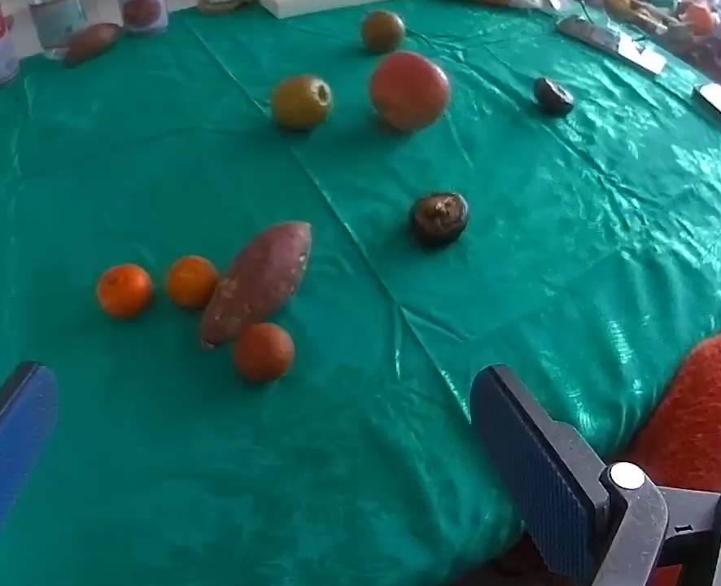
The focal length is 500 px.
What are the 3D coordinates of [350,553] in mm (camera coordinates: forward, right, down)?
(218, 1, 125)

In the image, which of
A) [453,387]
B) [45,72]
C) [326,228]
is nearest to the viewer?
[453,387]

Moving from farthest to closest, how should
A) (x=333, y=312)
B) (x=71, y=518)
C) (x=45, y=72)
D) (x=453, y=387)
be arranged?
(x=45, y=72), (x=333, y=312), (x=453, y=387), (x=71, y=518)

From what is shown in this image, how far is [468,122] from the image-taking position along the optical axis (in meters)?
0.438

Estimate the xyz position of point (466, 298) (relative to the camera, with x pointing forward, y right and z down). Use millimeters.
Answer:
(315, 68, 4)

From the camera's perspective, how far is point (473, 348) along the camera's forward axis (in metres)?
0.292

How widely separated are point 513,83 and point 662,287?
27.9cm

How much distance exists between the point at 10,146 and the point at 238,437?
380 mm

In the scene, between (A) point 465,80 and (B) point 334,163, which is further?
(A) point 465,80

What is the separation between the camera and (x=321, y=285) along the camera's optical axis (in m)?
0.315

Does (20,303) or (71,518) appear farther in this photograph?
(20,303)

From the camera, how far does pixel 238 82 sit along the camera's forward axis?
1.534ft

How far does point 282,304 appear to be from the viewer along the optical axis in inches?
11.38

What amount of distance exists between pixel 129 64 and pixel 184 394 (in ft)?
1.416

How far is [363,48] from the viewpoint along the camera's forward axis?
0.526m

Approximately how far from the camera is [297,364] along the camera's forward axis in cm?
28.0

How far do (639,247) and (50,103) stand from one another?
0.586m

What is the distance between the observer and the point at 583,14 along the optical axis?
637 mm

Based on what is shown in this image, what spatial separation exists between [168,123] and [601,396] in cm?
41.5

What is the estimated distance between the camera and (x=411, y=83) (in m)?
0.376

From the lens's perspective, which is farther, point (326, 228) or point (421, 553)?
point (326, 228)

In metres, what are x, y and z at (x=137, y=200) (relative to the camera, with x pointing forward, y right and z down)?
(0.353, -0.170, -0.069)

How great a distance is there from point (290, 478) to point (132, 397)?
10.0 centimetres
